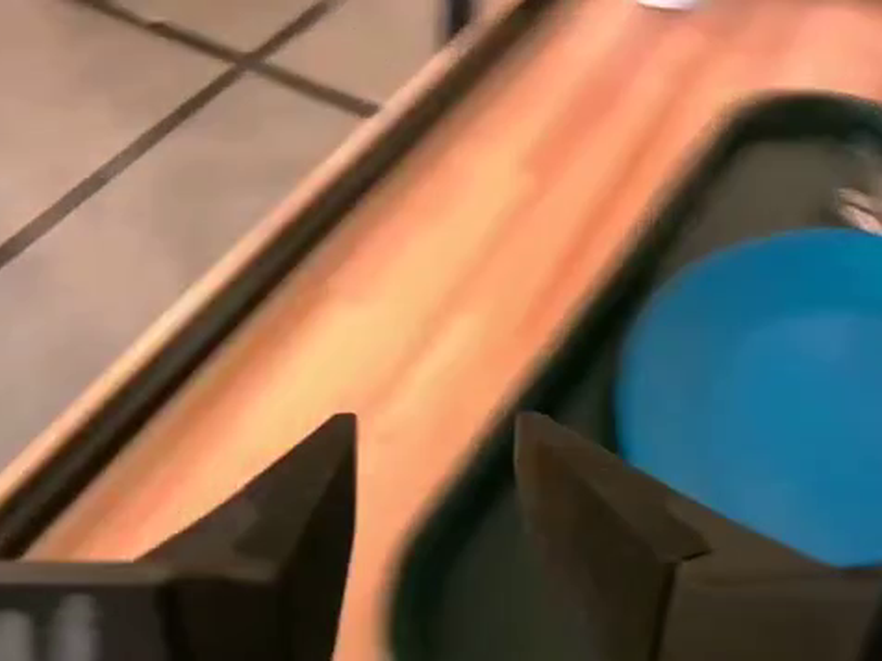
### How much lateral travel brings the tool tip in line with the round bright-blue plate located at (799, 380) in inches? Use signs: + is left.
-7.6

### Project the fingertip-to-round bright-blue plate vector onto the approach axis: how long is it in inches?
7.0

